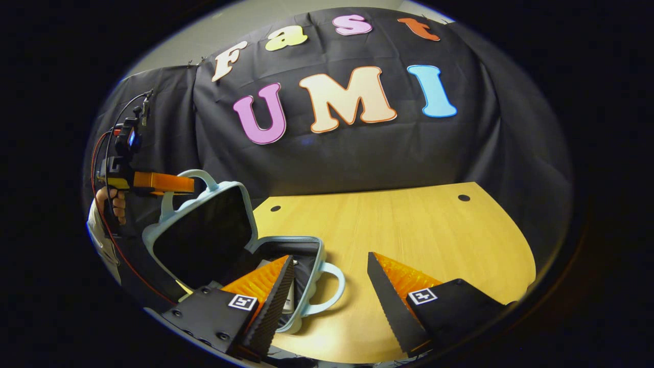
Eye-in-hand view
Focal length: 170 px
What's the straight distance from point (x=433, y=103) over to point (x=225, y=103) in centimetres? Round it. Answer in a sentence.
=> The straight-line distance between point (x=433, y=103) and point (x=225, y=103) is 105 centimeters.
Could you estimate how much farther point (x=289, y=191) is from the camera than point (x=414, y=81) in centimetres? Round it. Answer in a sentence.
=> The distance from the camera to point (x=289, y=191) minus the distance to point (x=414, y=81) comes out to 36 centimeters.
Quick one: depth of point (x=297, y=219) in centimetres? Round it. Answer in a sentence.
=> Looking through the camera, point (x=297, y=219) is about 65 centimeters away.
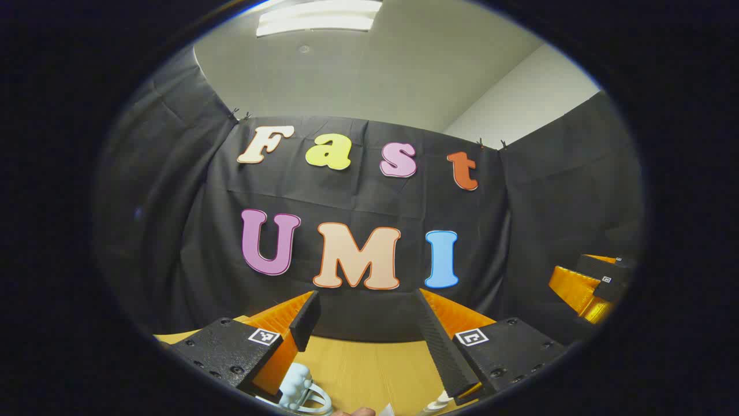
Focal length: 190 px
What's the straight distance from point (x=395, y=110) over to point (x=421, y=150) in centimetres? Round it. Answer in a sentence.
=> The straight-line distance between point (x=395, y=110) and point (x=421, y=150) is 180 centimeters.
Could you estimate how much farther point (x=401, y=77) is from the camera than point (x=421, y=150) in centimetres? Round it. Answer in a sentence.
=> The distance from the camera to point (x=401, y=77) minus the distance to point (x=421, y=150) comes out to 69 centimeters.
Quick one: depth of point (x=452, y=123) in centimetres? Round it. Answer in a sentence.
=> Looking through the camera, point (x=452, y=123) is about 213 centimeters away.
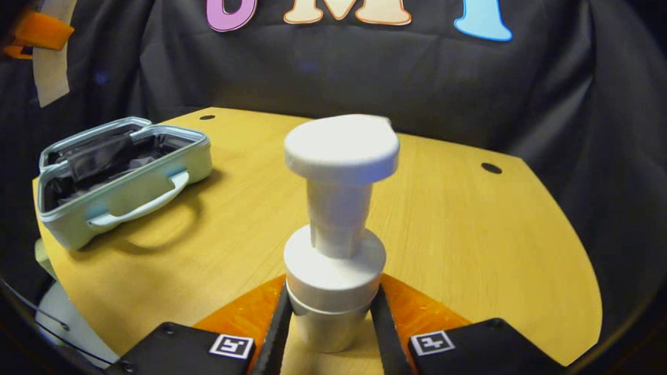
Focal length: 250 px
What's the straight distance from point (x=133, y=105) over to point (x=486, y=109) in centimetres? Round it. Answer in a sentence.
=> The straight-line distance between point (x=133, y=105) and point (x=486, y=109) is 142 centimeters.
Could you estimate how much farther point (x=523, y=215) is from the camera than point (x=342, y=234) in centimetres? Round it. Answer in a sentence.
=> The distance from the camera to point (x=523, y=215) minus the distance to point (x=342, y=234) comes out to 25 centimeters.
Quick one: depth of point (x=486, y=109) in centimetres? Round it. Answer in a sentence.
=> Looking through the camera, point (x=486, y=109) is about 56 centimeters away.
